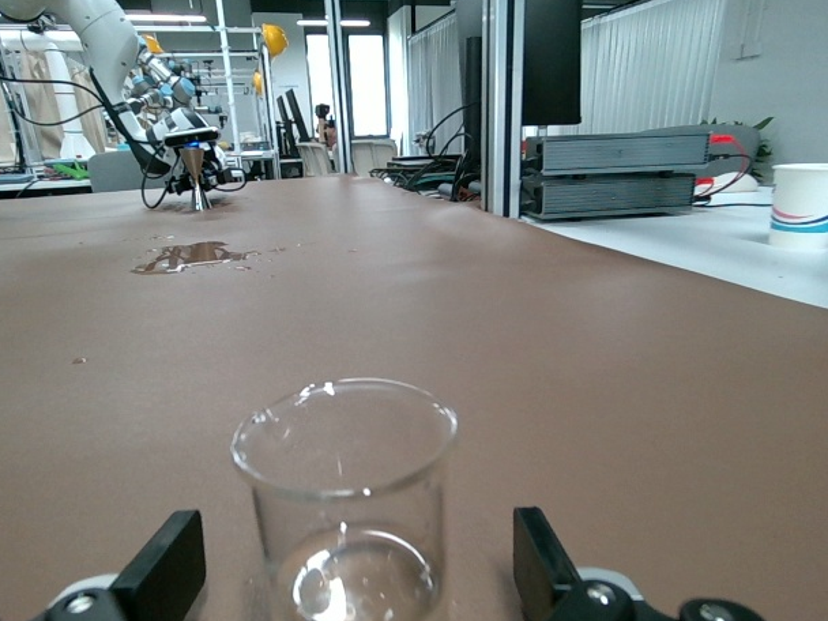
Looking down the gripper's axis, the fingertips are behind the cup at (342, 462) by 4.6 centimeters.
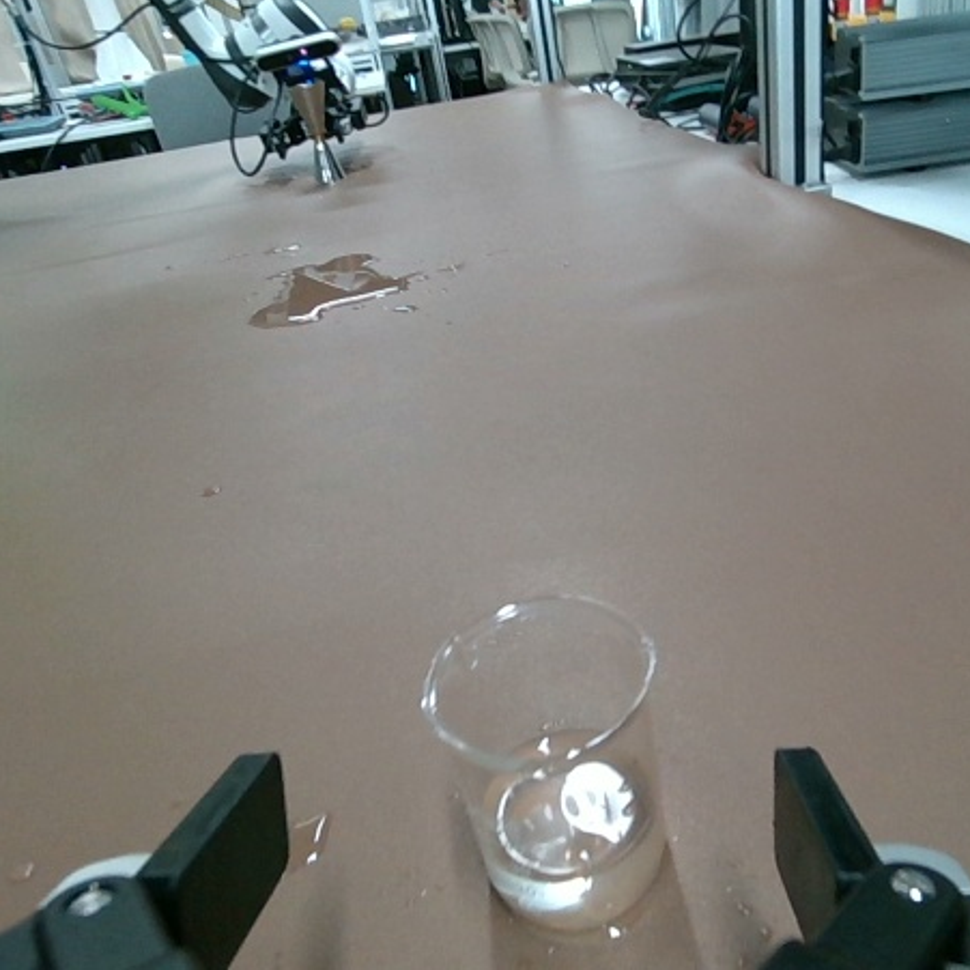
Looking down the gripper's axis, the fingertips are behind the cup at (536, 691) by 8.7 centimeters.
